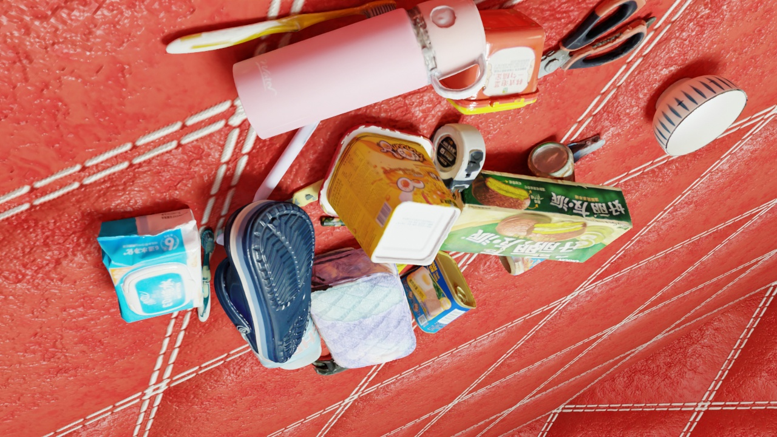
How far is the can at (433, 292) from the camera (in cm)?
85.8
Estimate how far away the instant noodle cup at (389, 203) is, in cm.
57.6
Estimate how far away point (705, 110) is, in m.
0.72
